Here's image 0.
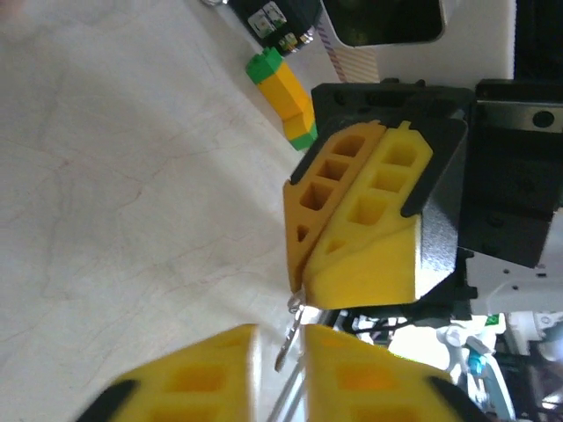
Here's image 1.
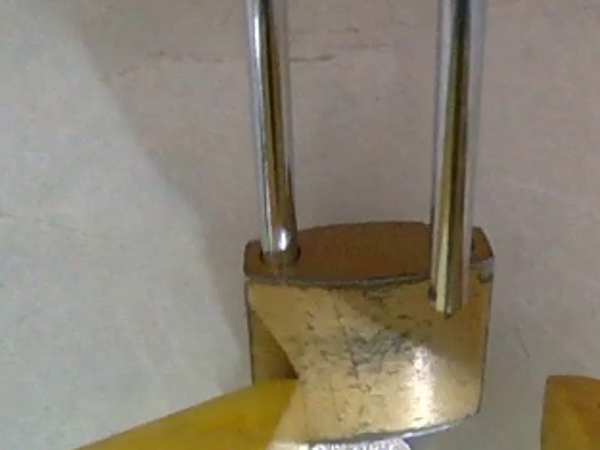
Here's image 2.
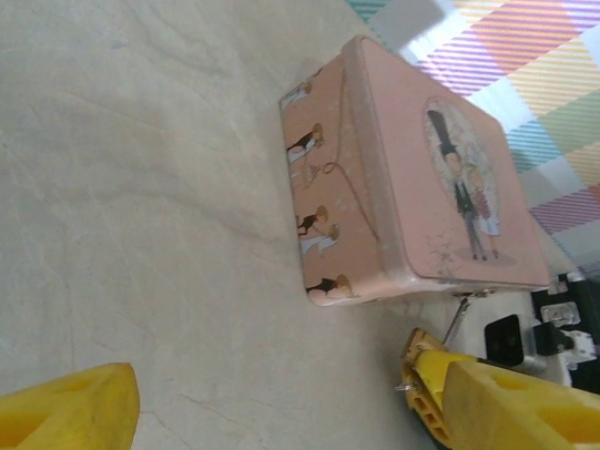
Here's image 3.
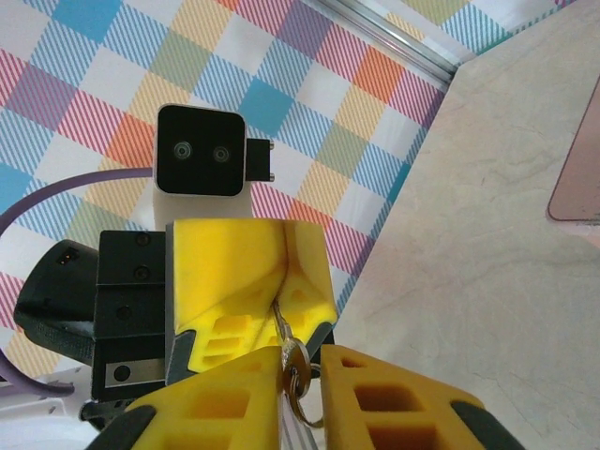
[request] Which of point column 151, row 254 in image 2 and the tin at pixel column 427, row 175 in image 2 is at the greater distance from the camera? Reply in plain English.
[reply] Of point column 151, row 254 in image 2 and the tin at pixel column 427, row 175 in image 2, the one sitting further away is the tin at pixel column 427, row 175 in image 2.
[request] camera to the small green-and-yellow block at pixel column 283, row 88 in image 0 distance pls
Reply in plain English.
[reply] The small green-and-yellow block at pixel column 283, row 88 in image 0 has a depth from the camera of 16 inches.
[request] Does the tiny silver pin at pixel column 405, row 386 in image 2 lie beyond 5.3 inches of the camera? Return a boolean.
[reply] True
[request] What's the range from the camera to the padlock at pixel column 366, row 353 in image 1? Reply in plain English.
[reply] Measured from the camera, the padlock at pixel column 366, row 353 in image 1 is 4 inches away.
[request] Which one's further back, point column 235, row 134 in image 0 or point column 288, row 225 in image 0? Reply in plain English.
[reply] In terms of distance to the camera, between point column 235, row 134 in image 0 and point column 288, row 225 in image 0 the larger belongs to point column 235, row 134 in image 0.
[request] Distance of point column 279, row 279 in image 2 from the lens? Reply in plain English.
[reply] The estimated depth of point column 279, row 279 in image 2 from the camera is 12 inches.
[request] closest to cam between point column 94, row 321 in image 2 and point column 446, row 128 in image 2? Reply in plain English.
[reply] For point column 94, row 321 in image 2 versus point column 446, row 128 in image 2, closer to the camera is point column 94, row 321 in image 2.
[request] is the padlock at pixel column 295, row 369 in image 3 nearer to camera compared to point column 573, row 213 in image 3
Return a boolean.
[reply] True
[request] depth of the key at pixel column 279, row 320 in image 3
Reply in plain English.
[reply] The distance between the lens and the key at pixel column 279, row 320 in image 3 is 4 inches.
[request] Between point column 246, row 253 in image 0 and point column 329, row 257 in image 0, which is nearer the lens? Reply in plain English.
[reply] Between point column 329, row 257 in image 0 and point column 246, row 253 in image 0, the one that comes first in depth is point column 329, row 257 in image 0.
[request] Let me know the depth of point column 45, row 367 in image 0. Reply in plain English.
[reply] Measured from the camera, point column 45, row 367 in image 0 is 8 inches away.
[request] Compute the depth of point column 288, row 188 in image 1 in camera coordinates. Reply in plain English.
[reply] Looking through the camera, point column 288, row 188 in image 1 is about 3 inches away.
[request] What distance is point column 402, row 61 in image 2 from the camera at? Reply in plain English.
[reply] Along the camera's viewing axis, point column 402, row 61 in image 2 is 13 inches out.
